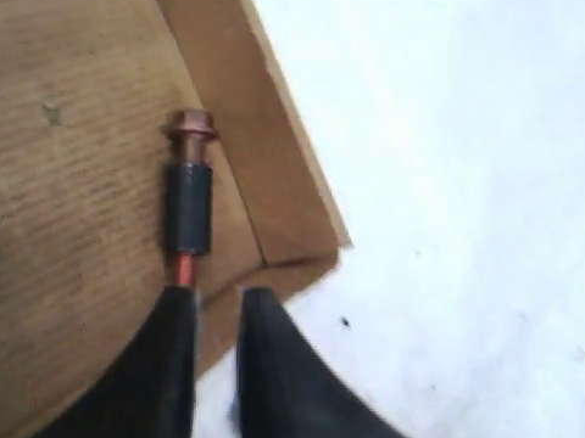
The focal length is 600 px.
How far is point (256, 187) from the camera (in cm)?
23.8
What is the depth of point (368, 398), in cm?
27.1
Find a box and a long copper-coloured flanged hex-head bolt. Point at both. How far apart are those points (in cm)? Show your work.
Box: pixel (46, 28), depth: about 21.3 cm
Long copper-coloured flanged hex-head bolt: pixel (190, 129), depth: about 22.7 cm
Gap across the image: about 6.1 cm
Depth gap = 22.7 - 21.3 = 1.4 cm
Distance = sqrt(gap across the image^2 + depth gap^2) = sqrt(6.1^2 + 1.4^2) = 6.3 cm
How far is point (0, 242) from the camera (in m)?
0.191
